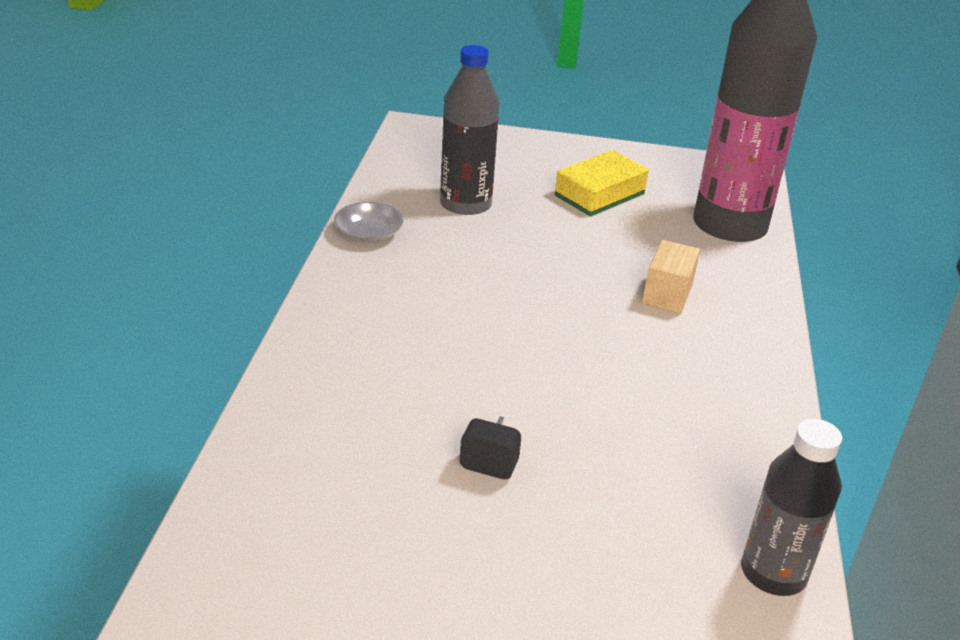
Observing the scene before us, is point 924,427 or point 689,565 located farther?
point 924,427

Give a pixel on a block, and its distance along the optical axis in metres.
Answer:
(671, 276), 1.070 metres

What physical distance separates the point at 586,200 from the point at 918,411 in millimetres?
673

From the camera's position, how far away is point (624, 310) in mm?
1091

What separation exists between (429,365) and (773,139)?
45.4 centimetres

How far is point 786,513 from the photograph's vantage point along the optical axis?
75.5 cm

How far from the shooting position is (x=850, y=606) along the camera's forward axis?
1.766 meters

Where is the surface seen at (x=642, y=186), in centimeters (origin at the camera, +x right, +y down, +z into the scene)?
(19.5, -16.0, 127.9)

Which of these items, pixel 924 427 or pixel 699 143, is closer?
pixel 924 427

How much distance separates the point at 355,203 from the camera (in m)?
1.200

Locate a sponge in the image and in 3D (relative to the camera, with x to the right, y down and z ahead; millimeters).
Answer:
[601, 182], at (141, -160, 1236)

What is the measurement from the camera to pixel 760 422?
0.961m

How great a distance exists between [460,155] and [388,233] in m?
0.122

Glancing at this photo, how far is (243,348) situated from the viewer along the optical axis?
2287 millimetres

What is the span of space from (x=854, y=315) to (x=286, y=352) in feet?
6.096

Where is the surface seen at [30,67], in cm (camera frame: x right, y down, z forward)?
(-142.6, -80.1, 337.8)

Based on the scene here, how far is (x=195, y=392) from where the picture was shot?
2162 mm

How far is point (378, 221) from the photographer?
119.7 centimetres

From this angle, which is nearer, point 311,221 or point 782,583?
point 782,583
